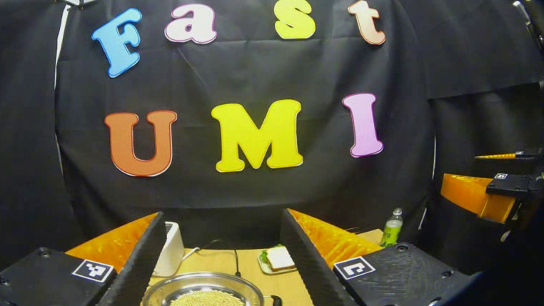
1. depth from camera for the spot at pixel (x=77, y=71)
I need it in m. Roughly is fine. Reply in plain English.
I'd estimate 0.66 meters.
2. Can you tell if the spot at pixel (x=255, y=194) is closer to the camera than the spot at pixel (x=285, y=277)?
no
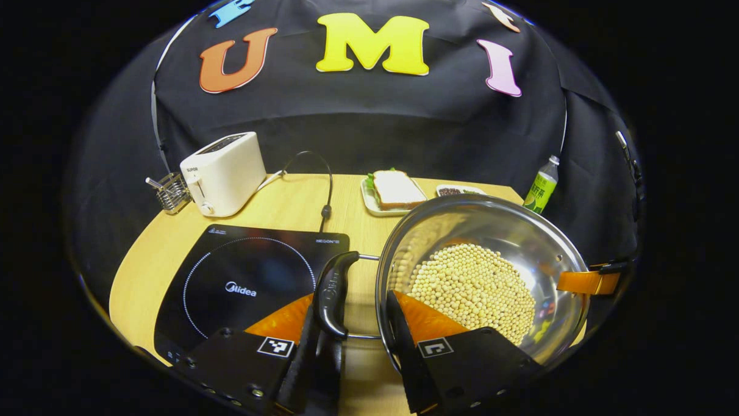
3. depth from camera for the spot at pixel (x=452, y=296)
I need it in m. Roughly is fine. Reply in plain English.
I'd estimate 0.17 meters.
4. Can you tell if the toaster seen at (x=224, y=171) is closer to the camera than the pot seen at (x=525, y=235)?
no
